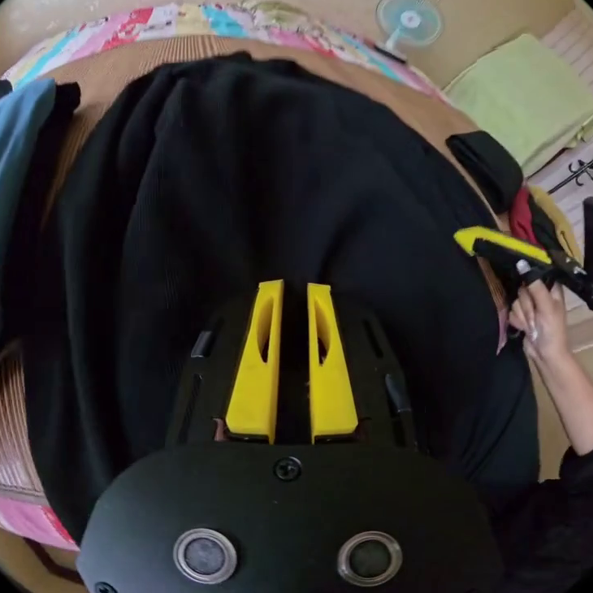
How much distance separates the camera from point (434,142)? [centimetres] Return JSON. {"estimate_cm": 44.1}
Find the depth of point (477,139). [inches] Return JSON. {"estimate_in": 17.7}
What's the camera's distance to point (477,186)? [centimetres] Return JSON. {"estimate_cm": 46.0}
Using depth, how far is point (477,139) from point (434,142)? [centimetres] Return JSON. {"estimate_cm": 19.9}
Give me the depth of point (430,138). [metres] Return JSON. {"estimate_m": 0.442}
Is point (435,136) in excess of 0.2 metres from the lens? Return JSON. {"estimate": true}
